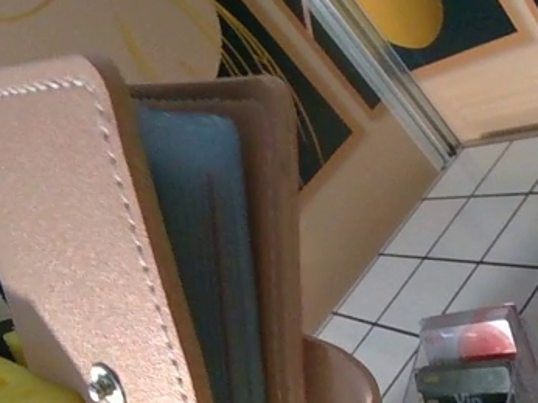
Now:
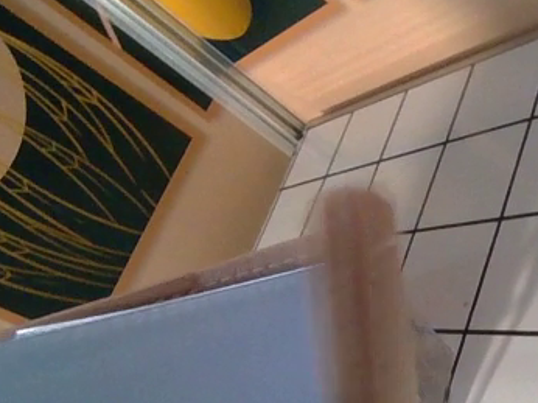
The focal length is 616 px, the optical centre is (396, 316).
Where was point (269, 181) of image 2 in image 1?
[413, 189]
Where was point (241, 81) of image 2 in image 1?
[412, 89]
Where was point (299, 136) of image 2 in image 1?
[452, 153]
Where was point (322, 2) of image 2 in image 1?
[512, 30]
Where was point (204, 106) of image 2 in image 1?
[371, 105]
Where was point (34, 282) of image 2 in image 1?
hidden
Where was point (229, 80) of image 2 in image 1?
[401, 85]
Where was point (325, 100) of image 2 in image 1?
[487, 124]
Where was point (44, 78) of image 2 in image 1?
[239, 49]
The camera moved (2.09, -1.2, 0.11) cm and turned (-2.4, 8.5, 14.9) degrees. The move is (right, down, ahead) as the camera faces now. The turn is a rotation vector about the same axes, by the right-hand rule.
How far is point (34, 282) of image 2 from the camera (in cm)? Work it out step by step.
In image 1: hidden, so can't triangulate
Estimated depth ~ 70.5 cm
